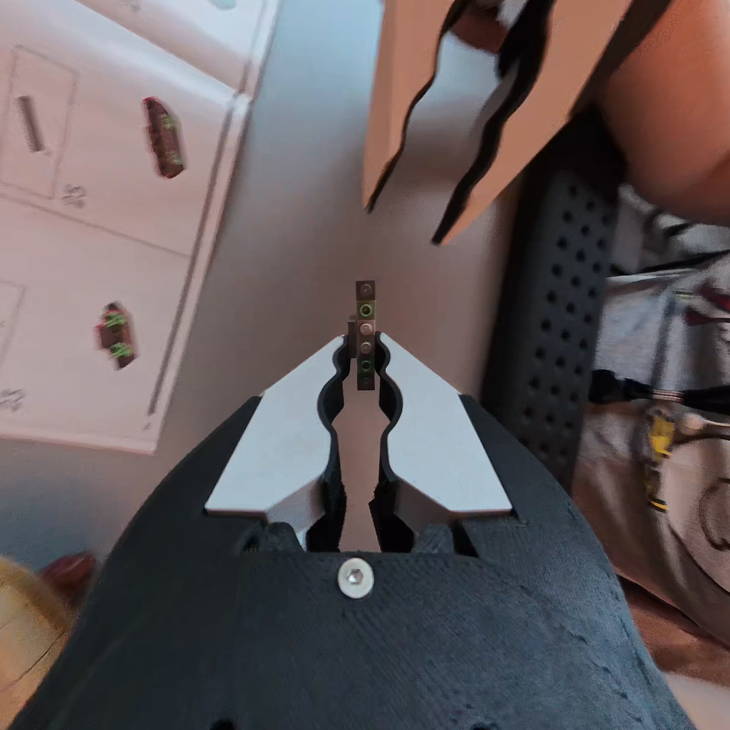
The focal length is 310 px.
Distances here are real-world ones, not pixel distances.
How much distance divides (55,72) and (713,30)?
382 mm

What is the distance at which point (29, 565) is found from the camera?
0.446 feet

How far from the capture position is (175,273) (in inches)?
6.07

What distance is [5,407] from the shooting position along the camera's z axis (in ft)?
0.43

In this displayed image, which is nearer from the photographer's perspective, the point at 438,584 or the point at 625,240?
the point at 438,584

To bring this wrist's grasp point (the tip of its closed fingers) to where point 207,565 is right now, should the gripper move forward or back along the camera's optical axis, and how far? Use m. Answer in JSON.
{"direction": "back", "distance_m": 0.097}

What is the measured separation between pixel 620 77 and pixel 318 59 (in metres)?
0.22

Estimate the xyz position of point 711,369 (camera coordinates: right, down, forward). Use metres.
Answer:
(0.268, 0.003, 0.237)

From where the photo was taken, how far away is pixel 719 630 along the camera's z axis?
9.28 inches

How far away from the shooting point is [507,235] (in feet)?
0.78

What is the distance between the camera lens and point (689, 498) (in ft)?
0.75

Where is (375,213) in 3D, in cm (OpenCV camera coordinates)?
(0.6, -9.7, 19.6)

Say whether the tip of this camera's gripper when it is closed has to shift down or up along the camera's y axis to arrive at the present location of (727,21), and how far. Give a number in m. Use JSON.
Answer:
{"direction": "up", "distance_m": 0.212}

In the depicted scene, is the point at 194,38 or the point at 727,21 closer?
the point at 194,38

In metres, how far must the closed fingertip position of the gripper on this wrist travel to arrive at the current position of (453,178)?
0.15

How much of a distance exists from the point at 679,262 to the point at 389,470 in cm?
51.1

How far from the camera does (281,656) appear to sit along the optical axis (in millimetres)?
42

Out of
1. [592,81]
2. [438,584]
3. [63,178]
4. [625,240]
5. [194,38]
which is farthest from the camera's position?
[625,240]

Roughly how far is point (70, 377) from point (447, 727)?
0.18 m

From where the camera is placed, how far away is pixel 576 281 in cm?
24.0

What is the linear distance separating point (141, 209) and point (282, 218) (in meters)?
0.07

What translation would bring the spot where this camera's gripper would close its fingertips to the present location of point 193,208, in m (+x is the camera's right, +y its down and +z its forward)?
(-0.086, -0.064, 0.001)

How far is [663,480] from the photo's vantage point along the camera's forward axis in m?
0.24

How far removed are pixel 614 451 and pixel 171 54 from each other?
403 mm

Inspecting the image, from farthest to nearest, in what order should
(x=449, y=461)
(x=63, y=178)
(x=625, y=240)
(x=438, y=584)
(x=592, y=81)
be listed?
(x=625, y=240), (x=63, y=178), (x=592, y=81), (x=449, y=461), (x=438, y=584)

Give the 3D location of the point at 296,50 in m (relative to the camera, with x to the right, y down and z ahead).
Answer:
(-0.040, -0.182, 0.177)
